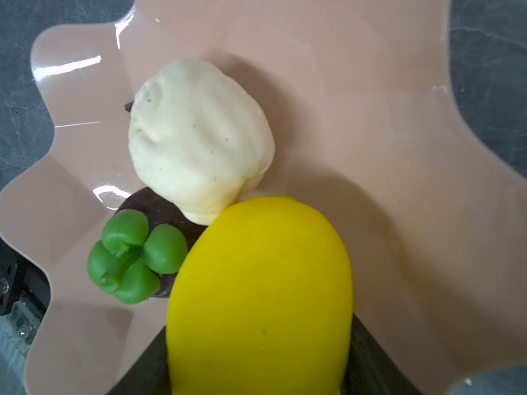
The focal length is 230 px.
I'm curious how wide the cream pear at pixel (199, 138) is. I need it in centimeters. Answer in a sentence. The breadth of the cream pear at pixel (199, 138) is about 6.0 cm.
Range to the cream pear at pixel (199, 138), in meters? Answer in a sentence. Relative to the camera, the cream pear at pixel (199, 138) sits at a depth of 0.085 m.
